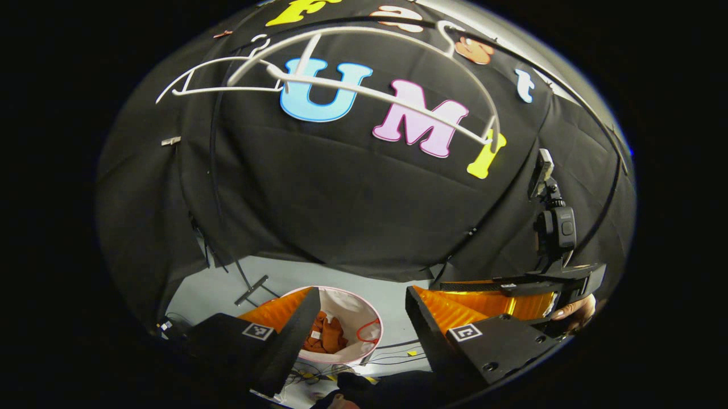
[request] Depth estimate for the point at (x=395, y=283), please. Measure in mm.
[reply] 1215
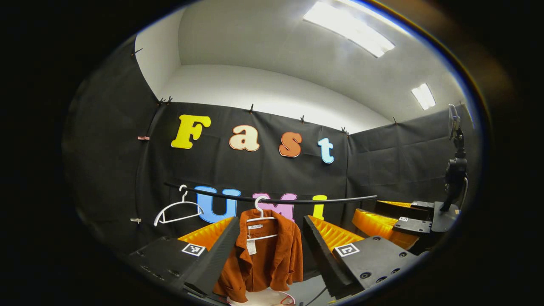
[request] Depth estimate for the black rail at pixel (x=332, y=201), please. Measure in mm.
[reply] 399
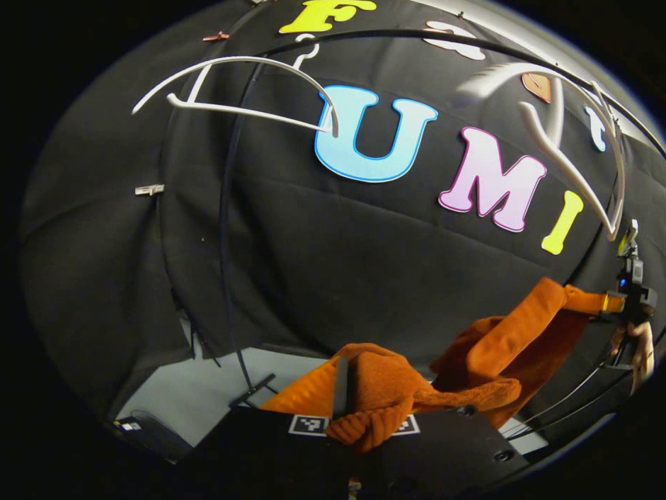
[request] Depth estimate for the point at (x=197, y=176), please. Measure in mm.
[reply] 616
